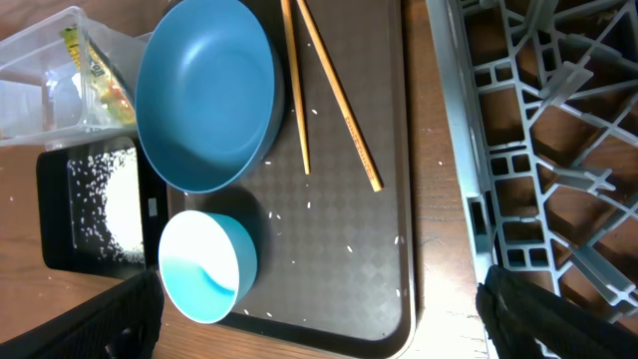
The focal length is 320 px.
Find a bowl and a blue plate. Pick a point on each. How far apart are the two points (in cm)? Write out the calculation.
Bowl: at (206, 262), depth ≈ 39.3 cm
Blue plate: at (209, 91), depth ≈ 37.7 cm
Difference in the image plane ≈ 20.5 cm
Depth difference = 39.3 - 37.7 = 1.6 cm
Distance = √(difference in the image plane² + depth difference²) = √(20.5² + 1.6²) = 20.6 cm
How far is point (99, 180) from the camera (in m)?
0.499
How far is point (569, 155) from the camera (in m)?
0.224
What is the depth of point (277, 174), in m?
0.341
